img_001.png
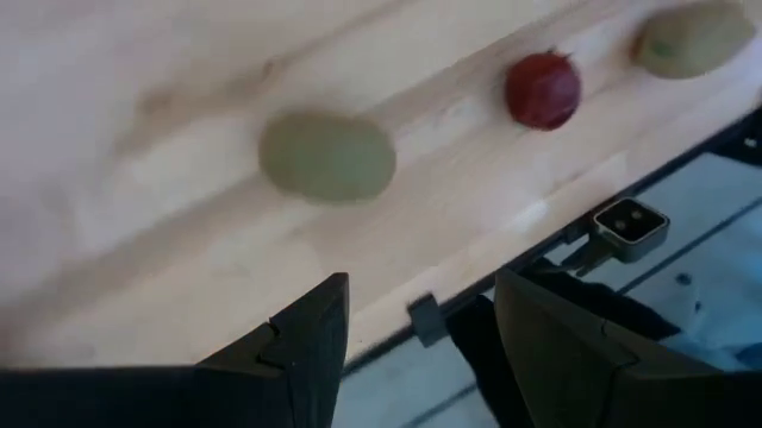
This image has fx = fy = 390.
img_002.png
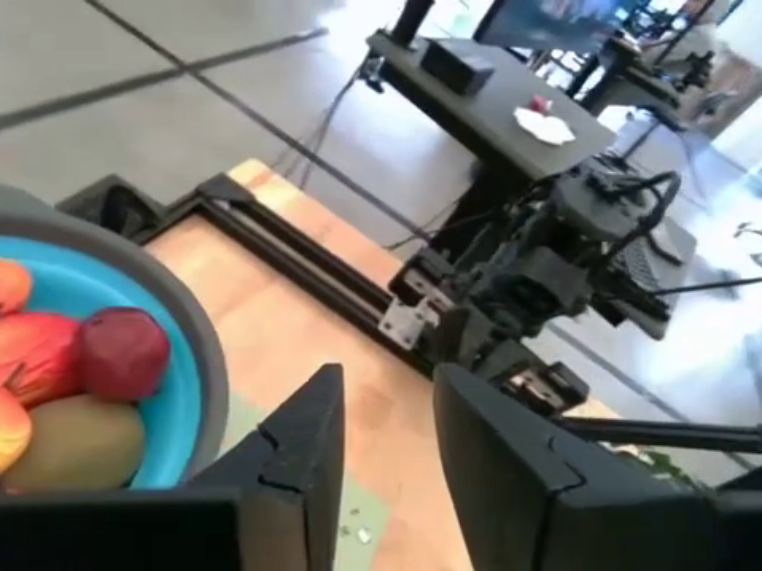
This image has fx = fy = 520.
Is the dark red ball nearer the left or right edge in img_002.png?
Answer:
Left
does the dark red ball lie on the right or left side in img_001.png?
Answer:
Right
